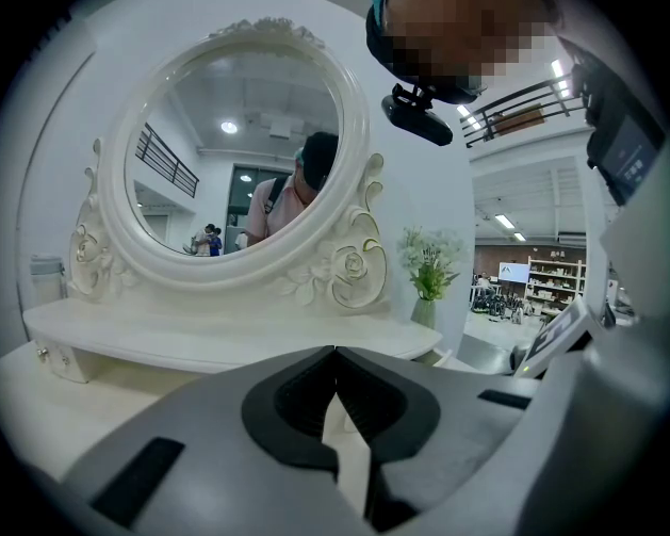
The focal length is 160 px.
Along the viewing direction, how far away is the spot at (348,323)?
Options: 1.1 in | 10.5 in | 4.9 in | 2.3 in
10.5 in
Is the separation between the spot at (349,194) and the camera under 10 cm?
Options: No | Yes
No
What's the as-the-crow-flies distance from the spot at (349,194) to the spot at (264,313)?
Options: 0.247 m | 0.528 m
0.247 m
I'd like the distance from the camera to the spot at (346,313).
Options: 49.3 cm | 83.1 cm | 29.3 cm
29.3 cm
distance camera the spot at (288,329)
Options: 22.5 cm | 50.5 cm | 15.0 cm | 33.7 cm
22.5 cm
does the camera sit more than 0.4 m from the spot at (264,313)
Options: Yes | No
No
